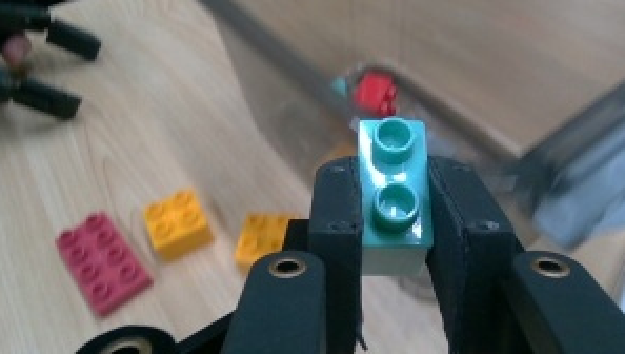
Which one is closer up, the spot at pixel (207, 346) or the spot at pixel (13, 95)? Answer: The spot at pixel (207, 346)
Which one is closer up, the spot at pixel (390, 87) or the teal brick located at (392, 199)? Answer: The teal brick located at (392, 199)
Which one is closer up, the spot at pixel (312, 51) or the spot at pixel (335, 342)? Answer: The spot at pixel (335, 342)
Which one is closer up, the spot at pixel (424, 85) or the spot at pixel (144, 234)? Answer: The spot at pixel (144, 234)
